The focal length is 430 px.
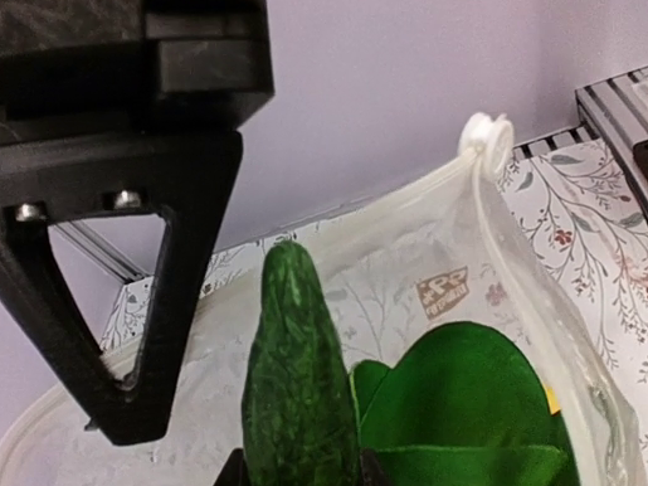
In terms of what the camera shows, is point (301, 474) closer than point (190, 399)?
Yes

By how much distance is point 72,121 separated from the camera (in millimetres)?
70

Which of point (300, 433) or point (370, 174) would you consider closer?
point (300, 433)

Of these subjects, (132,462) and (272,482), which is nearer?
(272,482)

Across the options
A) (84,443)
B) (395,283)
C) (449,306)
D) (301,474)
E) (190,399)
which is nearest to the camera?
(301,474)

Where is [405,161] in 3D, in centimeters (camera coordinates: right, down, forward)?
(9.8, -9.7, 50.4)

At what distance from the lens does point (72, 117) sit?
0.07m

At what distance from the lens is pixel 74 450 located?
18.23 inches

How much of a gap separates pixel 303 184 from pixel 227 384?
26.2 centimetres

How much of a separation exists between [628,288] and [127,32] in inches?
13.38

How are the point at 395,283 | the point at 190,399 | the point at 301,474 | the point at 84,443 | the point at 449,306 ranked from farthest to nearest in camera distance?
1. the point at 84,443
2. the point at 190,399
3. the point at 395,283
4. the point at 449,306
5. the point at 301,474

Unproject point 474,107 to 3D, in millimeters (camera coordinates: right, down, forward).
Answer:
(169, -150, 443)

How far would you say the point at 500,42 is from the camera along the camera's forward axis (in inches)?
15.14

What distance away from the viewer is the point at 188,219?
8.5 centimetres

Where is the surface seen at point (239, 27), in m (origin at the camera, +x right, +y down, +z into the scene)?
(-0.013, -0.034, 0.060)

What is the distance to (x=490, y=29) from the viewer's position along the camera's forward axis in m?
0.38

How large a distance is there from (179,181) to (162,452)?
0.41 meters

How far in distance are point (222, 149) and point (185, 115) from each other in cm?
1.4

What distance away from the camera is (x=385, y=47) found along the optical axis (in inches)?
15.82

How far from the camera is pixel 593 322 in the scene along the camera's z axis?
0.878 feet

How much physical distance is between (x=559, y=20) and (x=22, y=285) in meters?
0.48

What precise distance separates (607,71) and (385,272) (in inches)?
13.60

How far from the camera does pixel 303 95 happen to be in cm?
44.8
